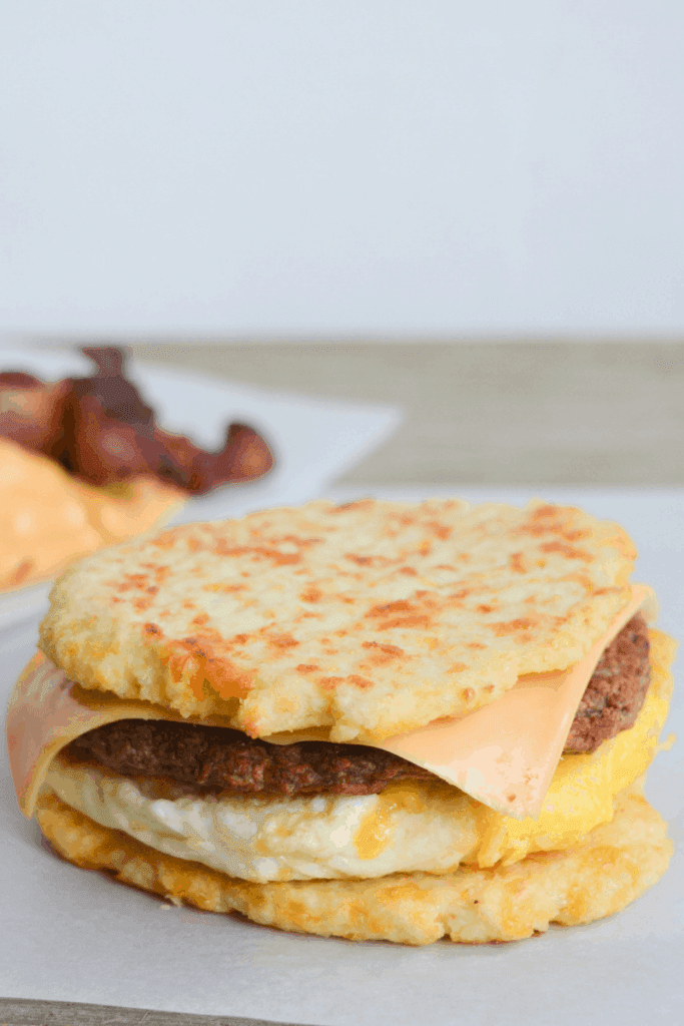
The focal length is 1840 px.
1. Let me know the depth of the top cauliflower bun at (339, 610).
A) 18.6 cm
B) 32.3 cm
B)
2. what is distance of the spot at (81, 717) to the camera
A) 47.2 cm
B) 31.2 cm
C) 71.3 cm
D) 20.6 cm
B)
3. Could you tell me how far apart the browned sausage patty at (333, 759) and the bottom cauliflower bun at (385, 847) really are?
1.7 cm.
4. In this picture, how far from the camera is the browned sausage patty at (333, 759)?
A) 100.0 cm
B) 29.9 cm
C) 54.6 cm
B)
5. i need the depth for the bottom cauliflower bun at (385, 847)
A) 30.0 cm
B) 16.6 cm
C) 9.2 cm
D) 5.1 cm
A)
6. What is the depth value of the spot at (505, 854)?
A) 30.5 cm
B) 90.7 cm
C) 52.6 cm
A)
